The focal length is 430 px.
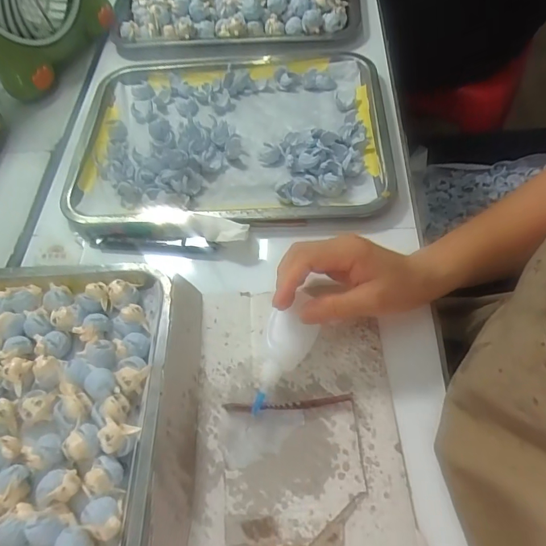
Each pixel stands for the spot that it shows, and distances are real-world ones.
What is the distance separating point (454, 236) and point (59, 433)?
365 mm

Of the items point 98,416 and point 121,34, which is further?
point 121,34

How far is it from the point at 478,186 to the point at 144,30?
2.208ft

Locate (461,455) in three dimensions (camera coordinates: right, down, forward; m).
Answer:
(0.122, 0.118, 0.278)

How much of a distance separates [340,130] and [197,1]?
0.29 m

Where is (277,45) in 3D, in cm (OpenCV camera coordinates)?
(0.6, -30.2, 57.3)

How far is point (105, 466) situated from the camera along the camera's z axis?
0.31 metres

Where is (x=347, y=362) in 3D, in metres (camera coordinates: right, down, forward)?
(0.062, 0.075, 0.360)

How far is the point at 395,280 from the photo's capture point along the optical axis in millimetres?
327

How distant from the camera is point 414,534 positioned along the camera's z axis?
0.959 ft

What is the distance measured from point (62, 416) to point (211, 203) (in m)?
0.24

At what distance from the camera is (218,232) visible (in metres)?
0.42

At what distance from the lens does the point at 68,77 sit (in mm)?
624

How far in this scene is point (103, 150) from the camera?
0.50 meters

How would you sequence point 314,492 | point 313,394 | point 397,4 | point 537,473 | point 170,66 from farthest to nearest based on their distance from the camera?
point 397,4
point 170,66
point 313,394
point 314,492
point 537,473

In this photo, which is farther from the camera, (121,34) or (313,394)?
(121,34)

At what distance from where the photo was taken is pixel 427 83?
3.838ft

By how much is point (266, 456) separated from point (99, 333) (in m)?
0.17

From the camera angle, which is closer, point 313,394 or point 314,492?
point 314,492

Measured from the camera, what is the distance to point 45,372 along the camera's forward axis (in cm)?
35.2

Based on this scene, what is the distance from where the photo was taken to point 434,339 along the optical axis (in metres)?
0.36

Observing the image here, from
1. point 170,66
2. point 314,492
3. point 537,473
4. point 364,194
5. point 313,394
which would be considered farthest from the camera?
point 170,66

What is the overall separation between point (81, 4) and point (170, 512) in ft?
2.09
